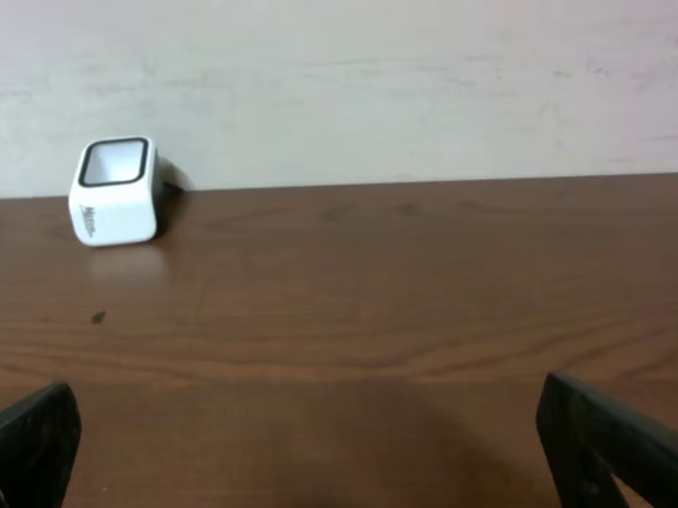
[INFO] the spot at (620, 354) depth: 34cm
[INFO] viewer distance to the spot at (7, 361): 33cm
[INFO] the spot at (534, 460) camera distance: 27cm
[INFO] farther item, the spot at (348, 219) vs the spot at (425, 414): the spot at (348, 219)
